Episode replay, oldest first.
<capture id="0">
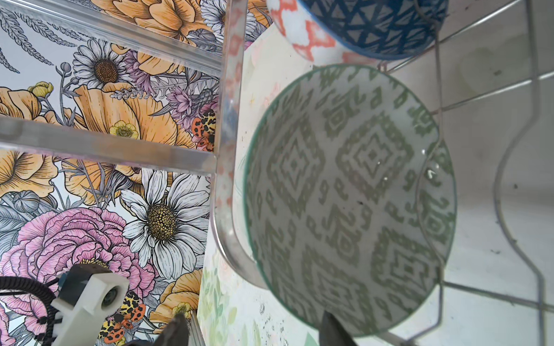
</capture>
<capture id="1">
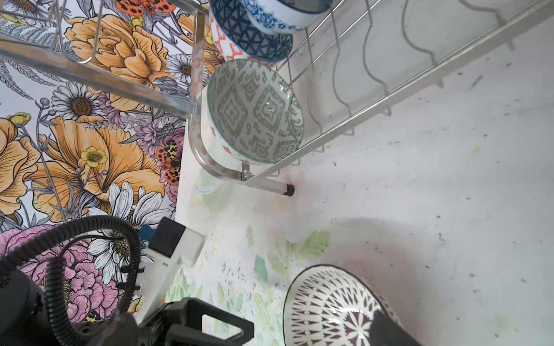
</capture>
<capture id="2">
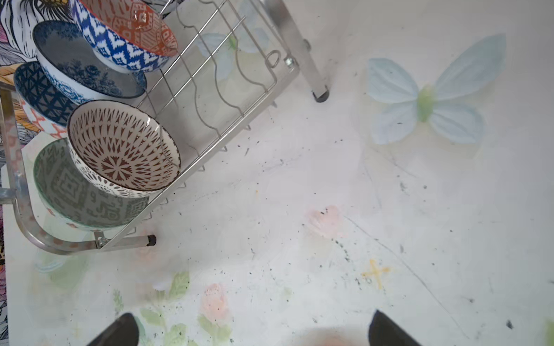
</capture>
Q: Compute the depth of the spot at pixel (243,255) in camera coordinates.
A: Looks like 28.5 centimetres.
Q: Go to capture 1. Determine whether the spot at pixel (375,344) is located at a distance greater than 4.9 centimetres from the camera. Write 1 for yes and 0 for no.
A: 1
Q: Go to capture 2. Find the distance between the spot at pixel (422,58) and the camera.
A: About 24.5 centimetres.
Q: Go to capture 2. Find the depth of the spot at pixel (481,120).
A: Roughly 22.2 centimetres from the viewpoint.
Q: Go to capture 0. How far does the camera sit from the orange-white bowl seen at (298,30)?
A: Roughly 12.9 centimetres from the viewpoint.
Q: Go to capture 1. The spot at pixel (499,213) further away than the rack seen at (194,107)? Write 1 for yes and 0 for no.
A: 0
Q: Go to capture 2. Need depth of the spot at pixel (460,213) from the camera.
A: Roughly 21.8 centimetres from the viewpoint.
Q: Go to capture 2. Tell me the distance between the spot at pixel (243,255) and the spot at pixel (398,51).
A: Straight line: 26.2 centimetres.
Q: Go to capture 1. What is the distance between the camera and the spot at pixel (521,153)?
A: Looks like 18.0 centimetres.
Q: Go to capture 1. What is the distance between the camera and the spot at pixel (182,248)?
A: The depth is 20.8 centimetres.
